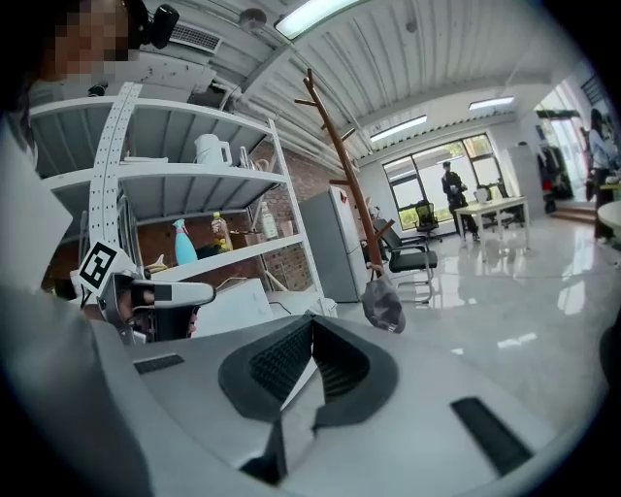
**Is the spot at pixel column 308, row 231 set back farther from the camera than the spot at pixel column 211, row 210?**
yes

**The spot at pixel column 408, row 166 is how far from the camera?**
3.38 m

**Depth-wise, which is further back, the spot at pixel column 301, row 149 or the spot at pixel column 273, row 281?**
the spot at pixel column 301, row 149

